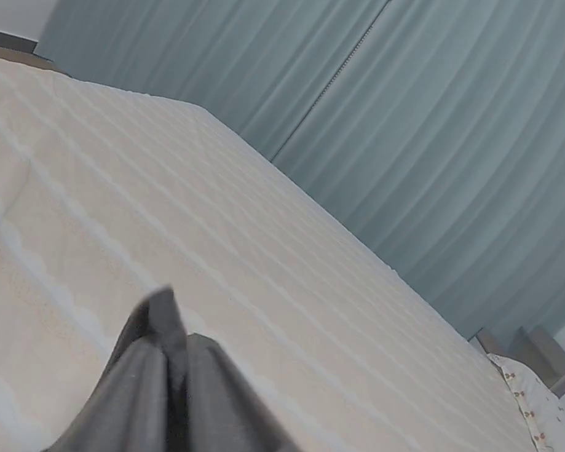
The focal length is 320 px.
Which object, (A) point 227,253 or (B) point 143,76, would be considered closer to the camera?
(A) point 227,253

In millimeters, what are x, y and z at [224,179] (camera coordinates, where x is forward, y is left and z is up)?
(601, 108, 88)

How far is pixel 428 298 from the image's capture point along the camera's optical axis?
149.5 centimetres

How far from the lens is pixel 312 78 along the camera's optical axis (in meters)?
1.296

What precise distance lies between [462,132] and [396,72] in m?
0.370

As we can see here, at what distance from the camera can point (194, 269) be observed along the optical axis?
1.020 feet

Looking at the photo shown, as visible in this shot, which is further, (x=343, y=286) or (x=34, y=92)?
(x=343, y=286)

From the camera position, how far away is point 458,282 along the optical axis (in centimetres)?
145.8

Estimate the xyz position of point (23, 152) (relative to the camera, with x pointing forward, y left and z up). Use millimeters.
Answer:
(229, 242, 65)

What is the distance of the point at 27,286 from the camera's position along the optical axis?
15.6cm

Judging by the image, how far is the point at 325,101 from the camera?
51.91 inches

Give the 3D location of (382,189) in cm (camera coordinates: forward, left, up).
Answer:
(139.0, -42.8, 14.8)

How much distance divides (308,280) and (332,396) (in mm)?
208

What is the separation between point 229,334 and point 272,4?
141.8 centimetres

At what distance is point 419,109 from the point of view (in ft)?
4.202

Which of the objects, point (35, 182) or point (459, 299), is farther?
point (459, 299)

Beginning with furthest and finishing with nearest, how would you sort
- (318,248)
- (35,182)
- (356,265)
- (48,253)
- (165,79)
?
(165,79), (356,265), (318,248), (35,182), (48,253)

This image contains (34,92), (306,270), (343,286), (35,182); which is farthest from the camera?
(343,286)

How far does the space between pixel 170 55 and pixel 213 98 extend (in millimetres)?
319

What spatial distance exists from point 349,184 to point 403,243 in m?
0.353

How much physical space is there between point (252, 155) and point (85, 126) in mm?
646

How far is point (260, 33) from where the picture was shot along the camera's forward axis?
1262 mm

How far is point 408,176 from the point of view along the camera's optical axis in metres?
1.363
